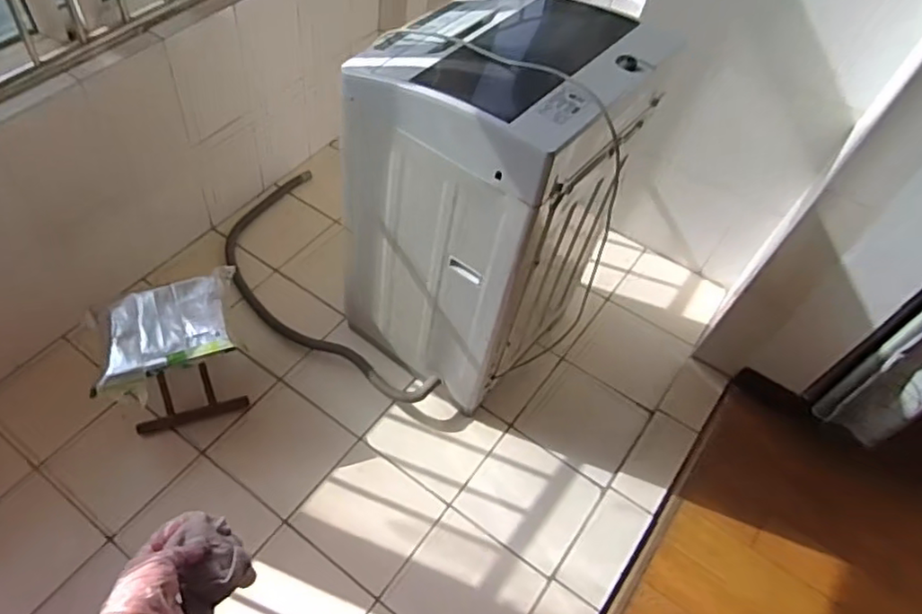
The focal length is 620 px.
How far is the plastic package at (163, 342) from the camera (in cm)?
158.8
